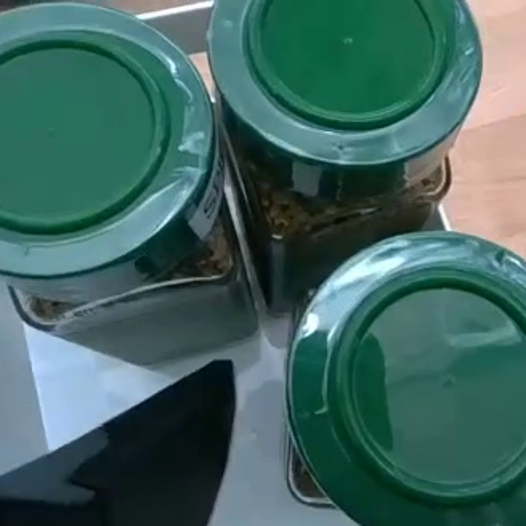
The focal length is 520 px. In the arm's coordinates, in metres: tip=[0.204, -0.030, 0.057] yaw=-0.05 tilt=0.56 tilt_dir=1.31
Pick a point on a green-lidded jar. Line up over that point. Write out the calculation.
Green-lidded jar: pixel (443, 377)
Where the gripper would land: (379, 384)
Offset right in the picture ≈ 0.001 m
Offset up in the picture ≈ 0.000 m
Picture right, in the arm's axes = (cos(yaw), sin(yaw)) = (cos(-0.05), sin(-0.05)) = (0.999, -0.050)
Picture up, in the arm's axes = (-sin(yaw), cos(yaw)) = (0.050, 0.999)
Move = offset right · picture right + offset up · picture up = 0.001 · (0.999, -0.050) + 0.000 · (0.050, 0.999) = (0.001, 0.000) m
Goal = tip + move = (0.204, -0.030) + (0.001, 0.000) = (0.205, -0.030) m
Length of the move = √(0.001² + 0.000²) = 0.001 m
Lined up to begin with (within 0.02 m)? 0.001 < 0.02, so yes
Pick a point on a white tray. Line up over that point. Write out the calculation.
White tray: pixel (32, 384)
Where the gripper would land: (379, 384)
Offset right in the picture ≈ -0.099 m
Offset up in the picture ≈ 0.002 m
Picture right, in the arm's axes = (cos(yaw), sin(yaw)) = (cos(-0.05), sin(-0.05)) = (0.999, -0.050)
Picture up, in the arm's axes = (-sin(yaw), cos(yaw)) = (0.050, 0.999)
Move = offset right · picture right + offset up · picture up = -0.099 · (0.999, -0.050) + 0.002 · (0.050, 0.999) = (-0.099, 0.007) m
Goal = tip + move = (0.204, -0.030) + (-0.099, 0.007) = (0.105, -0.023) m
Length of the move = √((-0.099)² + 0.007²) = 0.099 m
Lined up to begin with (within 0.02 m)? 0.099 ≥ 0.02, so no
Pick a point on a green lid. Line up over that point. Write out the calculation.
Green lid: pixel (58, 153)
Where the gripper would land: (379, 384)
Offset right in the picture ≈ -0.054 m
Offset up in the picture ≈ 0.032 m
Picture right, in the arm's axes = (cos(yaw), sin(yaw)) = (cos(-0.05), sin(-0.05)) = (0.999, -0.050)
Picture up, in the arm's axes = (-sin(yaw), cos(yaw)) = (0.050, 0.999)
Move = offset right · picture right + offset up · picture up = -0.054 · (0.999, -0.050) + 0.032 · (0.050, 0.999) = (-0.052, 0.035) m
Goal = tip + move = (0.204, -0.030) + (-0.052, 0.035) = (0.152, 0.005) m
Length of the move = √((-0.052)² + 0.035²) = 0.063 m
Lined up to begin with (within 0.02 m)? 0.063 ≥ 0.02, so no
